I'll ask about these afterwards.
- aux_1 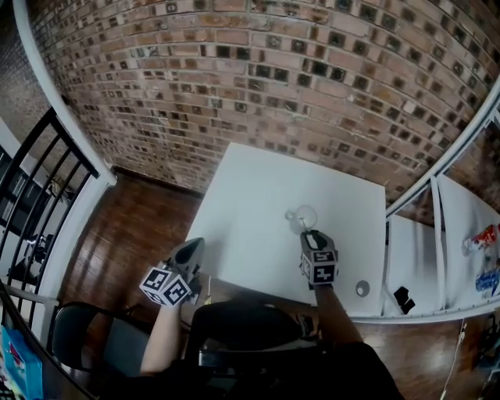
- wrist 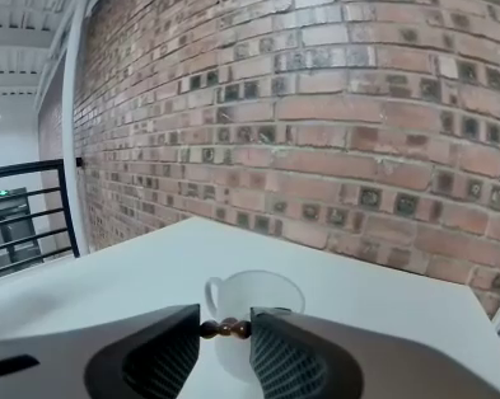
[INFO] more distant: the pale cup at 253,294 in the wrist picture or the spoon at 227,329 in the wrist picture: the pale cup
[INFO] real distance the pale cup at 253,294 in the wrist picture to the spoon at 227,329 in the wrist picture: 89 mm
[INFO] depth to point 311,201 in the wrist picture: 481 mm
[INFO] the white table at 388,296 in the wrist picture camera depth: 299 mm
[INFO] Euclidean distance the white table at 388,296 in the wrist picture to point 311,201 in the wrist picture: 274 mm
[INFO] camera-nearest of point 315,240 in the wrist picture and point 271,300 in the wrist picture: point 271,300 in the wrist picture
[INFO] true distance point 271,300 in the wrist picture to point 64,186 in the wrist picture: 1771 mm
